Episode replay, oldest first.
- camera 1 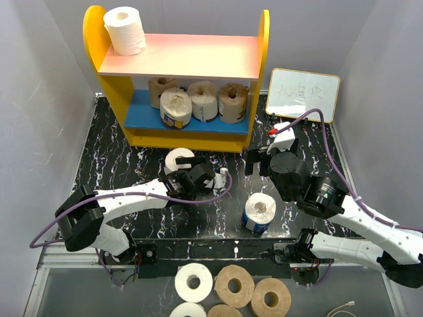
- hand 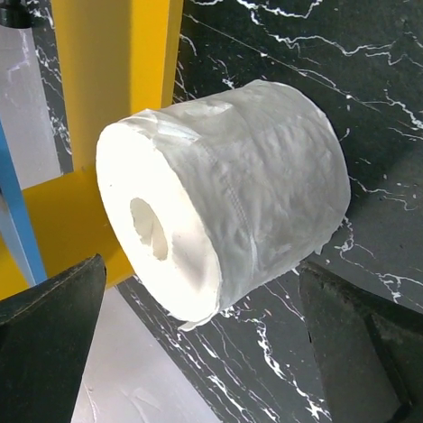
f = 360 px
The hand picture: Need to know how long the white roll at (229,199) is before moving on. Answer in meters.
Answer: 0.141 meters
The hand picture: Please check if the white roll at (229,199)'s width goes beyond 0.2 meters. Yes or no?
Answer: No
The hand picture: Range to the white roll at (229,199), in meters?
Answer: 0.147 meters
